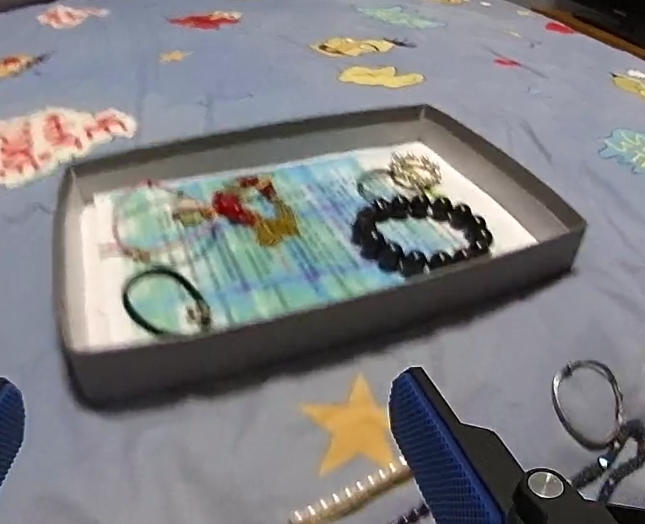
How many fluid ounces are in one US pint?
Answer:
16 US fluid ounces
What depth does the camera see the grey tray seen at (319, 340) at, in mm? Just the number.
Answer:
241
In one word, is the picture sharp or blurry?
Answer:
Blurry
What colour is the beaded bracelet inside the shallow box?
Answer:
The beaded bracelet in the box is black.
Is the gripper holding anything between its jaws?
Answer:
No, the gripper's jaws are open and don't appear to be holding anything.
